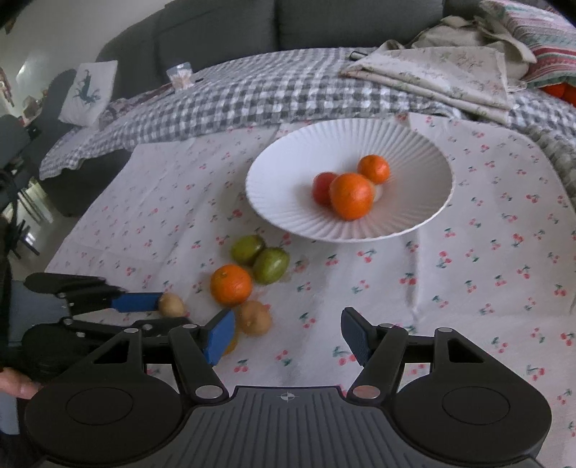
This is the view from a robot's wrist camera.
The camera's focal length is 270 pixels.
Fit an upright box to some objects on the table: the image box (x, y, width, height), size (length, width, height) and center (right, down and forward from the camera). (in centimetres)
1. green fruit: [253, 248, 36, 36], [3.4, 2.1, 2.1], [-1.4, 2.9, 23.1] cm

